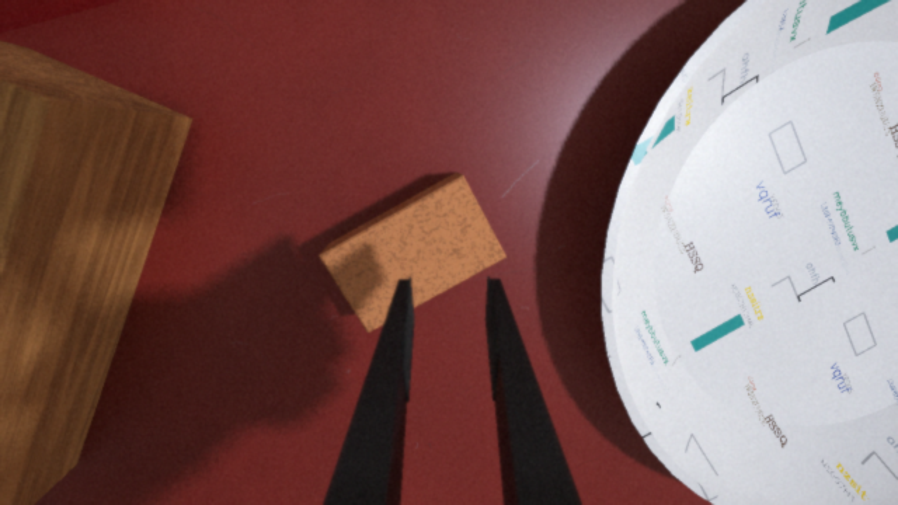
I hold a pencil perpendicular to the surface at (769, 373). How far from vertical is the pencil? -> 0°
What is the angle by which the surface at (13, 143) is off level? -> 0°
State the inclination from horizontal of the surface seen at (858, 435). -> 35°
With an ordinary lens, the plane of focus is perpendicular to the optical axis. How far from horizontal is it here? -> 13°
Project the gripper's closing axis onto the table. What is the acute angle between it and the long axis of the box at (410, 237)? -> 28°
